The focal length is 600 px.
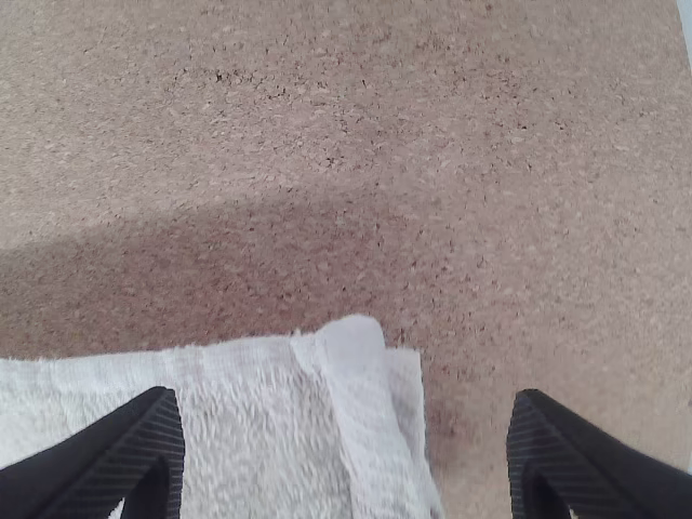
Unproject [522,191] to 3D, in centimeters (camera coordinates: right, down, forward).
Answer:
(4.2, -2.0, 14.1)

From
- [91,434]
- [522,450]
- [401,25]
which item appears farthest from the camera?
[401,25]

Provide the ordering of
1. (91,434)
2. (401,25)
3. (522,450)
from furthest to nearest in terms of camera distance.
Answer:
(401,25) → (522,450) → (91,434)

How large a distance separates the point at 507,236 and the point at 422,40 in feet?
0.174

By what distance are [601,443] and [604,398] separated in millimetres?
90

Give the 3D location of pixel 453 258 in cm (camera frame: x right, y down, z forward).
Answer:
(2.4, -0.3, 14.4)

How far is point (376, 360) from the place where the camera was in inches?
5.71

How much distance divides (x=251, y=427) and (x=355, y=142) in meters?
0.076

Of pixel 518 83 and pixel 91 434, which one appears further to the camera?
pixel 518 83

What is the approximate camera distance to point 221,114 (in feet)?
0.460

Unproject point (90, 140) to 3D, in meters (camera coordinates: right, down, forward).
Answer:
(-0.071, -0.036, 0.142)

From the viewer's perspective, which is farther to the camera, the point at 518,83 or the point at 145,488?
the point at 518,83

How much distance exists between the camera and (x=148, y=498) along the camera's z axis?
85 millimetres

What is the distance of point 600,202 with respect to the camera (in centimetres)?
14.1

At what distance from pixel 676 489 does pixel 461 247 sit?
9.7 cm

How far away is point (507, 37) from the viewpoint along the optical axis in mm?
136

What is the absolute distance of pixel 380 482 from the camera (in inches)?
5.73

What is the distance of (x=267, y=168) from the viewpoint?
0.142 metres

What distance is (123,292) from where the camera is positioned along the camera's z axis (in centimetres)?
14.7

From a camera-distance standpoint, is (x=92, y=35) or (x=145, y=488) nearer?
(x=145, y=488)

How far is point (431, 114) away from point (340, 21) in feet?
0.108

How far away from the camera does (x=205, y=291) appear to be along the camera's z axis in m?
0.147

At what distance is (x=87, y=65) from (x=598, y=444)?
14.9cm
